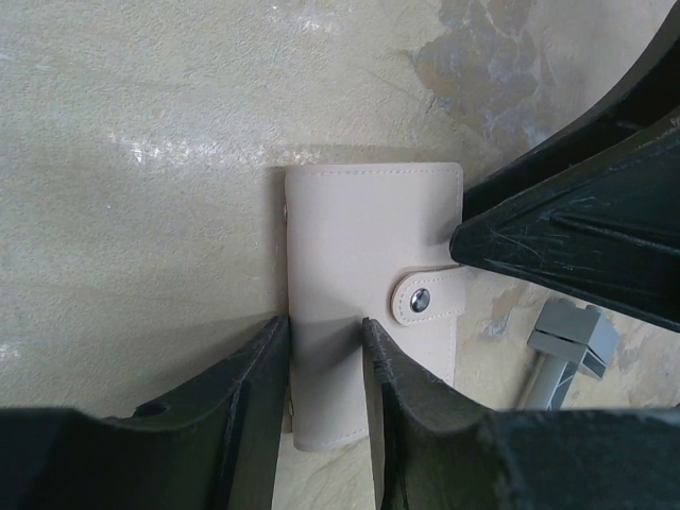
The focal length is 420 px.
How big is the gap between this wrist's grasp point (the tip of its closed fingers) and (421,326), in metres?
0.042

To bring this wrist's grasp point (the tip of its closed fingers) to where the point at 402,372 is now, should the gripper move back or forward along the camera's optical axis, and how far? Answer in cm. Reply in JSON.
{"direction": "back", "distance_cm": 5.5}

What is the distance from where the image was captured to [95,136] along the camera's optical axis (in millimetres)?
111

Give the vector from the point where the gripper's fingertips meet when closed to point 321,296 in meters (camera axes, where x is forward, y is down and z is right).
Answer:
(-0.007, -0.011, 0.000)

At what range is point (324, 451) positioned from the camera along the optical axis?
0.514ft

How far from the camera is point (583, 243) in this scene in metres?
0.135

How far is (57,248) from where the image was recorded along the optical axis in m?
0.110

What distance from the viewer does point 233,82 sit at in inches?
5.06

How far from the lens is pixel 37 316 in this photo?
110 millimetres

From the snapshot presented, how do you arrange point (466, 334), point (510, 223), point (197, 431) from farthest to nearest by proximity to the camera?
point (466, 334), point (510, 223), point (197, 431)

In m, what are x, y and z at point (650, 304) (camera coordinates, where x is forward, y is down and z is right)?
(0.131, 0.015, 0.098)

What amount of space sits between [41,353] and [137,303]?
0.088ft

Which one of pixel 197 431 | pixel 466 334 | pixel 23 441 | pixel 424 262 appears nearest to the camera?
pixel 23 441

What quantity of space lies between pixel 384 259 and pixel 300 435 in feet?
0.236

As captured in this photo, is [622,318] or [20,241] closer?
[20,241]

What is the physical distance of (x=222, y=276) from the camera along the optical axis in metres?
0.136

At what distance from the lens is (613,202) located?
128 millimetres

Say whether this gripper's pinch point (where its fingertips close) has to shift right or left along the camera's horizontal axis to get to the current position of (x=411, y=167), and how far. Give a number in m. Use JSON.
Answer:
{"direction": "right", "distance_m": 0.032}

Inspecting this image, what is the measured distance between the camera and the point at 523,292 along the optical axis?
0.230 m

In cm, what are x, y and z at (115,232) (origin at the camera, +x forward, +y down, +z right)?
(11.7, -0.8, -6.6)

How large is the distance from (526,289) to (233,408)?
7.80 inches

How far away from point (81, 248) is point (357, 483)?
14.8cm

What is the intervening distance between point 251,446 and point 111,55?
10.6 centimetres

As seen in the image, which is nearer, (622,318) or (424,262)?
(424,262)

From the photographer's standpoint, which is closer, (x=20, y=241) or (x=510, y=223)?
(x=20, y=241)

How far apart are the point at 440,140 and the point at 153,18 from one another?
4.55 inches

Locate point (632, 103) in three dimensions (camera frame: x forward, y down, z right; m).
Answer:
(0.151, -0.057, 0.106)
